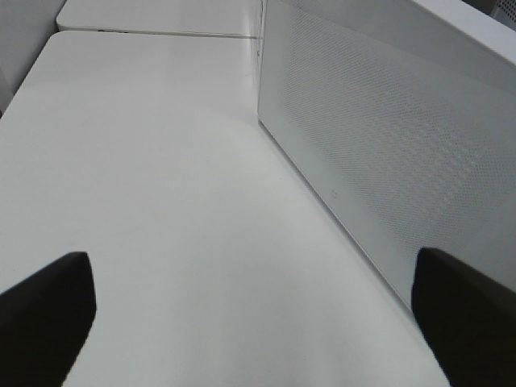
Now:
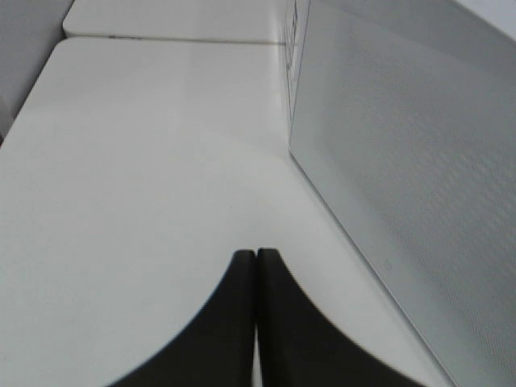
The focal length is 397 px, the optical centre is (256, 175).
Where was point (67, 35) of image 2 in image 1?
[60, 29]
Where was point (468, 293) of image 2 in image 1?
[389, 196]
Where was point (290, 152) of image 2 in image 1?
[259, 119]
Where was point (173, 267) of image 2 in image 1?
[158, 207]
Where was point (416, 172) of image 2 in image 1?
[348, 107]
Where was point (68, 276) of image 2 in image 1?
[66, 215]
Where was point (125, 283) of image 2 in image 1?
[116, 219]
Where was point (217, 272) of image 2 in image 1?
[195, 210]
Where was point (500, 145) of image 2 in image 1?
[397, 68]
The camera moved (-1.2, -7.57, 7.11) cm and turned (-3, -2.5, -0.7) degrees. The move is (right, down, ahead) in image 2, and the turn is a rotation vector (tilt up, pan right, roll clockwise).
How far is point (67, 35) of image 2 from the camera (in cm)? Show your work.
Match in image 1: (60, 29)
Lens distortion: small
With the camera's turn undone = (60, 29) rotated by (3, 2.5, 0.7) degrees = (79, 6)
Parallax in y = 6 - 35 = -29 px
Pixels from centre = 6 - 175 = -169 px
Depth = (focal length × move down - pixels from centre × move ahead) / parallax = (397 × (-7.57) - (-169) × 7.11) / (-29) = (-3005.29 - (-1201.59)) / (-29) = -1803.7 / (-29) = 62.2 cm
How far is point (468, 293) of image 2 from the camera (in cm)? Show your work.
Match in image 1: (389, 196)
Lens distortion: small
With the camera's turn undone = (389, 196) rotated by (3, 2.5, 0.7) degrees = (408, 177)
Parallax in y = 177 - 293 = -116 px
Pixels from centre = 177 - 175 = 2 px
Depth = (focal length × move down - pixels from centre × move ahead) / parallax = (397 × (-7.57) - 2 × 7.11) / (-116) = (-3005.29 - 14.22) / (-116) = -3019.51 / (-116) = 26.0 cm
